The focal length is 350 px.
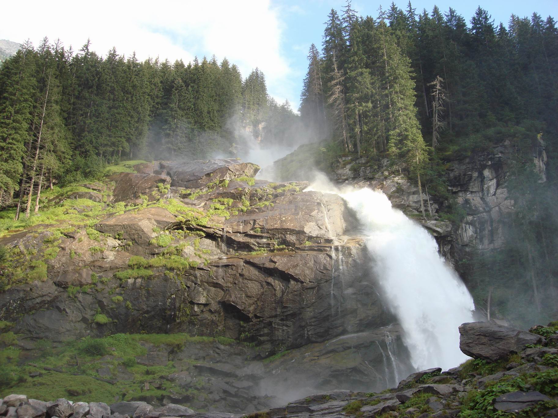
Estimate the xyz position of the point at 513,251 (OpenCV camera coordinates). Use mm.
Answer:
(20032, 3641, 30094)

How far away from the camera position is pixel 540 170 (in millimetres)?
33062

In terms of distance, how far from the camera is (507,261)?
30078 millimetres

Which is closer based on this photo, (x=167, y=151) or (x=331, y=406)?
(x=331, y=406)

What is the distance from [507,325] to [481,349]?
62.3 ft

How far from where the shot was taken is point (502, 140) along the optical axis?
32.5 meters

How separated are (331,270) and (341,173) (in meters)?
16.0

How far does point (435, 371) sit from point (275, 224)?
13.9 metres

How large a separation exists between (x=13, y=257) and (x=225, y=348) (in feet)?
42.3

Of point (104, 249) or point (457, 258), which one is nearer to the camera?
point (104, 249)

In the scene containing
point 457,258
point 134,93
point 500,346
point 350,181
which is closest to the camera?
point 500,346

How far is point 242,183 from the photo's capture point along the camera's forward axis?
3019 centimetres

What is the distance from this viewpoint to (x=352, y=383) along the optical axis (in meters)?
19.3

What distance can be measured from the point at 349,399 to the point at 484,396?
225 inches

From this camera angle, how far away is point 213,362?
1916 centimetres

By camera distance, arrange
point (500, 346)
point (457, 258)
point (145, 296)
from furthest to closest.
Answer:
point (457, 258)
point (145, 296)
point (500, 346)

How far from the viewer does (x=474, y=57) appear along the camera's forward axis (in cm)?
4447

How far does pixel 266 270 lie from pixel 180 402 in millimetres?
8696

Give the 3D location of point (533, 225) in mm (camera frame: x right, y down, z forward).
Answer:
(21664, 1417, 29969)

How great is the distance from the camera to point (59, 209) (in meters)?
27.2

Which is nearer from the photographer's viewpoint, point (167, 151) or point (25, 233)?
point (25, 233)

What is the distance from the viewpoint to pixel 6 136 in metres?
26.9

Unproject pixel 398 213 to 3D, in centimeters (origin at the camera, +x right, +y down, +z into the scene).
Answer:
(994, 39, 2927)
